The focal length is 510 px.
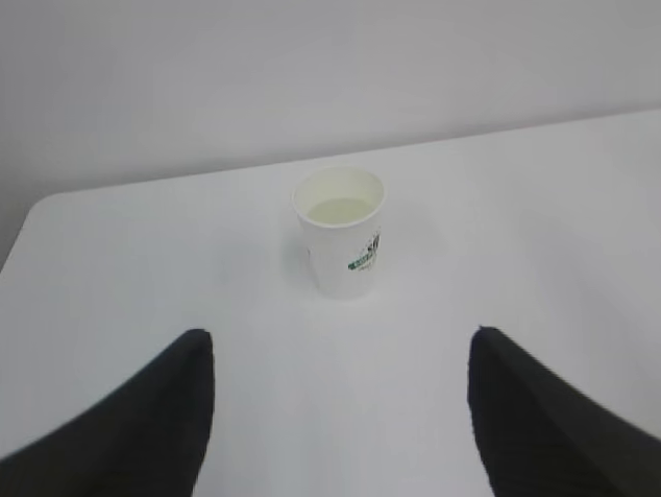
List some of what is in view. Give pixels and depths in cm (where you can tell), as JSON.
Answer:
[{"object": "paper cup", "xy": [341, 233], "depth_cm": 41.7}, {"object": "water", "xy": [339, 212]}]

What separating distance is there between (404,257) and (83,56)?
1.345 feet

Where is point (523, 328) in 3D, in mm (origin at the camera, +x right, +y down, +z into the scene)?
(175, 72, 470)

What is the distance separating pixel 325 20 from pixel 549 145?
327mm

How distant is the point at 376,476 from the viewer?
0.389 metres

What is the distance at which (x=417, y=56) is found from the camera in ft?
2.015

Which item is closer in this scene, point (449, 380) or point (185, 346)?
point (185, 346)

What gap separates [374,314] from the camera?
493 millimetres

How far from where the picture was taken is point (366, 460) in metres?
0.398

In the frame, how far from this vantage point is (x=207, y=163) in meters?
0.690

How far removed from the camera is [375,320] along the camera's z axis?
1.603ft

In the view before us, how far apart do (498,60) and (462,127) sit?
0.102 metres

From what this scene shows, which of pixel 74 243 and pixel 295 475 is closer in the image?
pixel 295 475

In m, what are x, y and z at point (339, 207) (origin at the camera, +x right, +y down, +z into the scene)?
(0.008, -0.039, 0.481)

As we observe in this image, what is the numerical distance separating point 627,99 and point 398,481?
2.022 feet

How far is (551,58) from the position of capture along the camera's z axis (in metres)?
0.644

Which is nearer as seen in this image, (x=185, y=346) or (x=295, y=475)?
(x=185, y=346)

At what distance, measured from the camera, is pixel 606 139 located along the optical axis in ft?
2.168
